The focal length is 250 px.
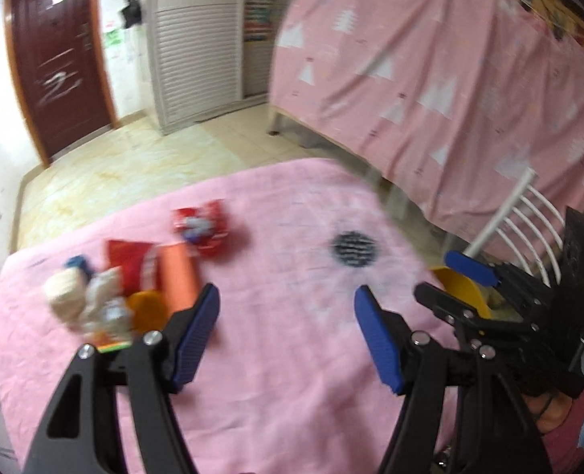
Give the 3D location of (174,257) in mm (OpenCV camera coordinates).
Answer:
(-109, 20, 213)

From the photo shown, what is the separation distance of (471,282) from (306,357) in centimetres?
39.6

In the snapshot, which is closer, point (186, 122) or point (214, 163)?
point (214, 163)

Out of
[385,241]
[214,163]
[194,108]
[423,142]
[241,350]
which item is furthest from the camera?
[194,108]

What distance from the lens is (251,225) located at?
0.900 feet

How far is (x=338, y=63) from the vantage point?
3.605ft

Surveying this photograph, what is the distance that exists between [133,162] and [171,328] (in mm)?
1844

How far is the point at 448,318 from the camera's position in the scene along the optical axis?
0.135m

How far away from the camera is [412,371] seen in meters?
0.063

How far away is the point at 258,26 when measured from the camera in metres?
1.519

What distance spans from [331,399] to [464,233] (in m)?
1.210

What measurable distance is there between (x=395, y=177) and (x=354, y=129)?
1.150ft

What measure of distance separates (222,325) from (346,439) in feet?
0.488

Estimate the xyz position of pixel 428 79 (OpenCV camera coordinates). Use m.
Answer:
(0.657, -0.740, 0.867)

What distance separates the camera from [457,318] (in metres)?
0.129

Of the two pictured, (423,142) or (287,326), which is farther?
(423,142)

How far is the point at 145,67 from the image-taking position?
125.3cm

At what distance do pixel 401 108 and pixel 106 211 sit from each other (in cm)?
173.9

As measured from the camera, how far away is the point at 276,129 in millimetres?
1772

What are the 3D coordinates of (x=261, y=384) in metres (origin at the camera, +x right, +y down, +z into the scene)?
(-0.024, 0.121, 0.175)

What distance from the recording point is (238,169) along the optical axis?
149.6cm

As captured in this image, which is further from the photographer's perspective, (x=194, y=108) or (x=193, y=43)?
(x=194, y=108)

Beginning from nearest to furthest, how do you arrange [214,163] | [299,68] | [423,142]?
[423,142]
[299,68]
[214,163]
